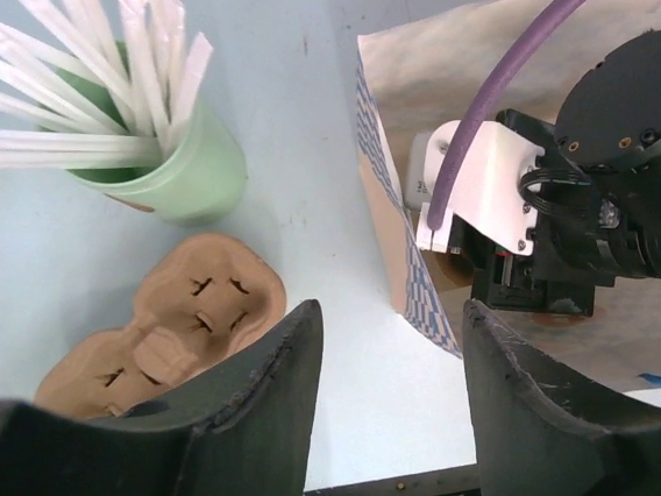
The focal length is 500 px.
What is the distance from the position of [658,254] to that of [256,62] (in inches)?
17.01

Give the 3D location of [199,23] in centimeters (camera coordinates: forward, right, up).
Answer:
(53.4, -13.2, 23.0)

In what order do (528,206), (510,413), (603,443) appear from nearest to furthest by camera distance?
(603,443) < (510,413) < (528,206)

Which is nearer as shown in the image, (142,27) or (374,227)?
(142,27)

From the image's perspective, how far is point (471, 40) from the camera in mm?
237

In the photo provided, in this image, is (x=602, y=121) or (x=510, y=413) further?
(x=602, y=121)

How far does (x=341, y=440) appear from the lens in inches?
18.53

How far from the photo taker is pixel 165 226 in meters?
0.507

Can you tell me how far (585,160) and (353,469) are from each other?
389 millimetres

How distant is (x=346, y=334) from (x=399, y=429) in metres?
0.103

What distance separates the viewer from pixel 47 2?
0.310 meters

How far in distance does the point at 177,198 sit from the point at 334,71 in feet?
0.713

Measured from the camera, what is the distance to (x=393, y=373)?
47.5 centimetres

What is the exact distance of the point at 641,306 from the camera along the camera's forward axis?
296 millimetres

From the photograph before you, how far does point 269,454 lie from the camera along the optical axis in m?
0.086

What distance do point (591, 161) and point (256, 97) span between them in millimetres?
409

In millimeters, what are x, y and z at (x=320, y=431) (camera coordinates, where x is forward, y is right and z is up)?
(473, -8, -172)

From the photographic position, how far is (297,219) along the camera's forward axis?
50.0 centimetres

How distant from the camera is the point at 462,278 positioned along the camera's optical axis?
46.7 cm

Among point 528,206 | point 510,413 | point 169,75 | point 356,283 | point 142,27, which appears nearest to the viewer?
point 510,413

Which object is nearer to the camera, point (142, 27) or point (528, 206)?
point (528, 206)

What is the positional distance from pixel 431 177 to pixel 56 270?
409 millimetres

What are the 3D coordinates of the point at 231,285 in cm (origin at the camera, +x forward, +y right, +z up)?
(46.4, -8.7, -3.4)
